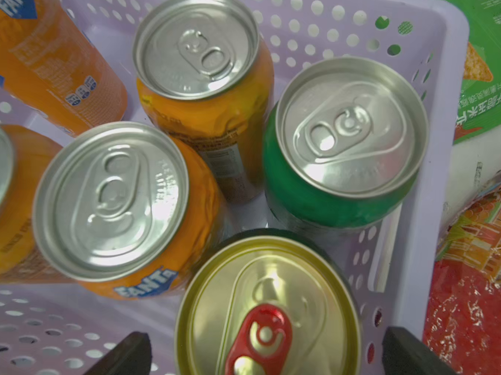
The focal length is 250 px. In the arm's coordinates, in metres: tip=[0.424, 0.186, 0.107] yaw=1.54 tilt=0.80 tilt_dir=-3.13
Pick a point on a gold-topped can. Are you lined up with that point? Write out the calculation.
Gold-topped can: pixel (264, 310)
Spot straight below the gripper: (253, 339)
Gap right in the picture ≈ 0.004 m
Gap up in the picture ≈ 0.011 m
Picture right, in the arm's axes = (cos(yaw), sin(yaw)) = (cos(1.54), sin(1.54)) = (0.031, 1.000)
Picture up, in the arm's axes = (-sin(yaw), cos(yaw)) = (-1.000, 0.031)
Move = gap right × picture right + gap up × picture up = 0.004 × (0.031, 1.000) + 0.011 × (-1.000, 0.031) = (-0.011, 0.004) m
New position = tip + move = (0.424, 0.186) + (-0.011, 0.004) = (0.413, 0.190) m
Distance to move = √((-0.011)² + 0.004²) = 0.012 m
Lined up (within 0.02 m)? 0.012 < 0.02, so yes
